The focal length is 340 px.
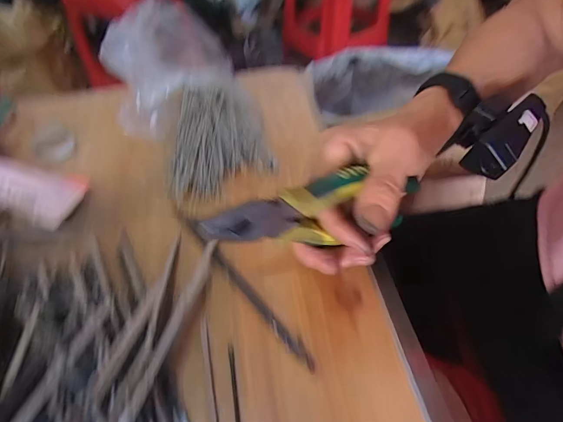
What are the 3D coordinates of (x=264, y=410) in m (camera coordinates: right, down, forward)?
(-0.011, 0.130, 0.221)

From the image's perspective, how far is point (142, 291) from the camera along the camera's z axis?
0.257m

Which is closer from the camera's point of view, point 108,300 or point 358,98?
point 108,300

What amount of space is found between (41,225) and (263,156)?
0.215 m

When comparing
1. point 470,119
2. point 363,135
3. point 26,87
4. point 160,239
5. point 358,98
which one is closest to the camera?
point 363,135

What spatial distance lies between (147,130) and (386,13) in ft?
5.973

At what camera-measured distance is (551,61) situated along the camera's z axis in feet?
1.047

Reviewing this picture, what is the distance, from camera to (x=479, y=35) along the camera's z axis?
0.314 meters

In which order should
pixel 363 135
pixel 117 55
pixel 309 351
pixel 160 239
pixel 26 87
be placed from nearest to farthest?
pixel 363 135 < pixel 309 351 < pixel 160 239 < pixel 117 55 < pixel 26 87

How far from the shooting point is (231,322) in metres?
0.245

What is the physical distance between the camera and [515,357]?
36.6 cm

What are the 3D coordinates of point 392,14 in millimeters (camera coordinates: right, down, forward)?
(553, -990, 1718)

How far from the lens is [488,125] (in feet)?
0.825

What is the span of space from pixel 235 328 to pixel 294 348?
0.044 m

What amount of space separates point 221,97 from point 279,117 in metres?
0.067

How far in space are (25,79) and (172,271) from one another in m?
1.403

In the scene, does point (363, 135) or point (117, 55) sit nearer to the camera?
point (363, 135)

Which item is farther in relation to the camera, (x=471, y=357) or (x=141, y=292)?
(x=471, y=357)

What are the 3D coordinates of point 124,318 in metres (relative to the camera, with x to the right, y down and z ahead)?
(-0.112, 0.076, 0.239)

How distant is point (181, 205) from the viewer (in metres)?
0.311

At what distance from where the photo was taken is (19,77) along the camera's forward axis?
122.7 cm

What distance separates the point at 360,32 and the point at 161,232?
5.421 ft

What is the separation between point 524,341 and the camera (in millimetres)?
366
